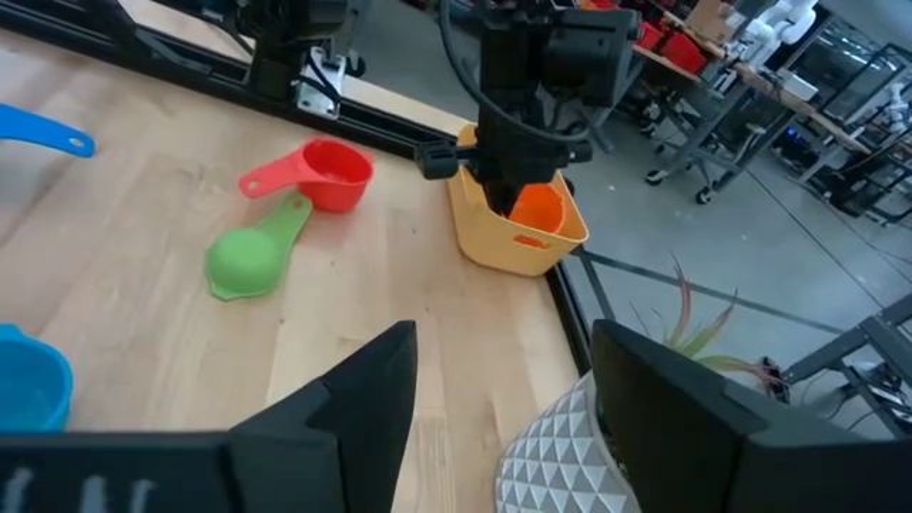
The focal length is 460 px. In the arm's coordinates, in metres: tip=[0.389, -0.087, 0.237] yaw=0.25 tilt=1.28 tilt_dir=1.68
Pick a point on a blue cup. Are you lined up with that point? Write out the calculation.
Blue cup: at (36, 372)
Spot straight below the gripper: below the picture
Offset right in the picture ≈ -0.170 m
Offset up in the picture ≈ 0.084 m
Picture right, in the arm's axes = (cos(yaw), sin(yaw)) = (cos(0.25), sin(0.25)) = (0.969, 0.247)
Picture up, in the arm's axes = (-sin(yaw), cos(yaw)) = (-0.247, 0.969)
Move = offset right · picture right + offset up · picture up = -0.170 · (0.969, 0.247) + 0.084 · (-0.247, 0.969) = (-0.185, 0.039) m
Goal = tip + move = (0.389, -0.087) + (-0.185, 0.039) = (0.204, -0.048) m
Length of the move = √((-0.185)² + 0.039²) = 0.189 m
Lined up (within 0.02 m)? 0.189 ≥ 0.02, so no
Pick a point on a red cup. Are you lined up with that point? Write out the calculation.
Red cup: at (308, 163)
Spot straight below the gripper: below the picture
Offset right in the picture ≈ -0.091 m
Offset up in the picture ≈ 0.358 m
Picture right, in the arm's axes = (cos(yaw), sin(yaw)) = (cos(0.25), sin(0.25)) = (0.969, 0.247)
Picture up, in the arm's axes = (-sin(yaw), cos(yaw)) = (-0.247, 0.969)
Move = offset right · picture right + offset up · picture up = -0.091 · (0.969, 0.247) + 0.358 · (-0.247, 0.969) = (-0.177, 0.324) m
Goal = tip + move = (0.389, -0.087) + (-0.177, 0.324) = (0.212, 0.237) m
Length of the move = √((-0.177)² + 0.324²) = 0.369 m
Lined up (within 0.02 m)? 0.369 ≥ 0.02, so no
